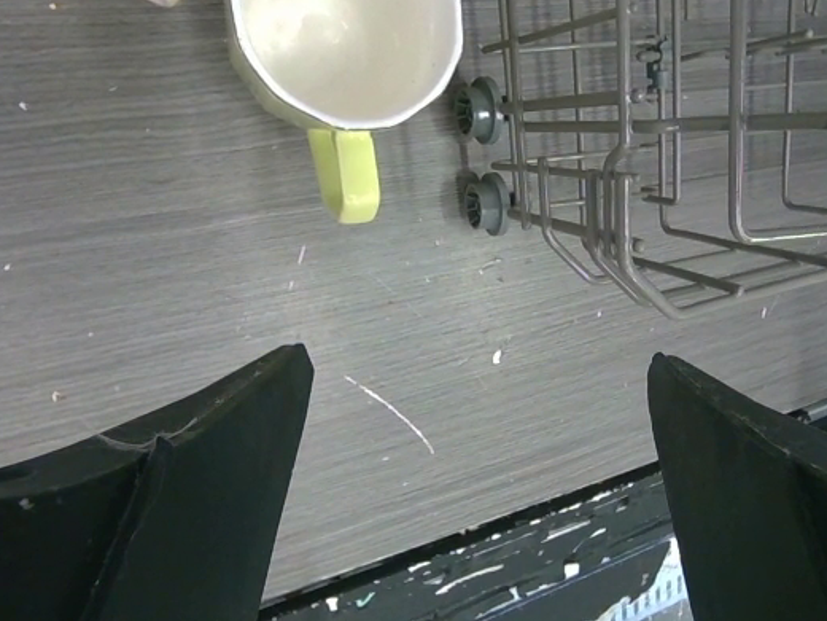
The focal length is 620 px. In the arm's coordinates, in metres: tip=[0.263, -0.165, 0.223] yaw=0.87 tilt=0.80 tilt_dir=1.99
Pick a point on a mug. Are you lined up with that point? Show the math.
Mug: at (344, 8)
Spot straight below the gripper: (321, 256)
Gap right in the image ≈ 0.010 m
Gap up in the image ≈ 0.123 m
Image right, in the arm's axes = (cos(yaw), sin(yaw)) = (cos(0.87), sin(0.87)) = (0.645, 0.764)
Image up, in the arm's axes = (-sin(yaw), cos(yaw)) = (-0.764, 0.645)
Move = gap right * image right + gap up * image up = 0.010 * (0.645, 0.764) + 0.123 * (-0.764, 0.645) = (-0.088, 0.087) m
New position = tip + move = (0.263, -0.165) + (-0.088, 0.087) = (0.175, -0.078) m
Distance to move = sqrt((-0.088)^2 + 0.087^2) = 0.124 m
Lined up (within 0.02 m)? 0.124 >= 0.02, so no
